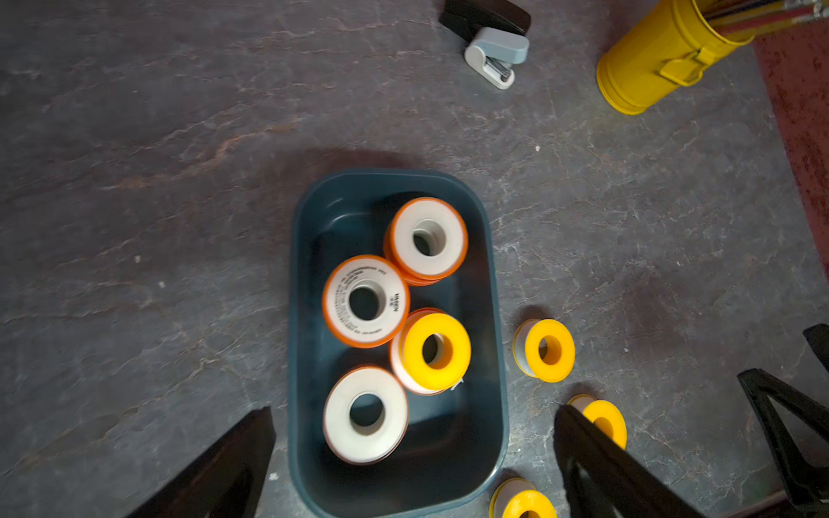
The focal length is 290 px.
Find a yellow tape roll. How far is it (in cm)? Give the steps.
Location: (438, 374)
Opposite edges: (401, 351), (470, 351)
Apparent size = 470 - 401 = 69 px
True size ~ 5.9 cm
Distance = focal length * true size / apparent size = 290 * 5.9 / 69 = 24.8 cm
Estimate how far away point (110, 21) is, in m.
0.279
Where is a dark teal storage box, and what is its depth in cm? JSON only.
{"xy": [441, 466], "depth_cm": 25.0}
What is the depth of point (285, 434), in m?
0.254
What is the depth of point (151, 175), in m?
0.265
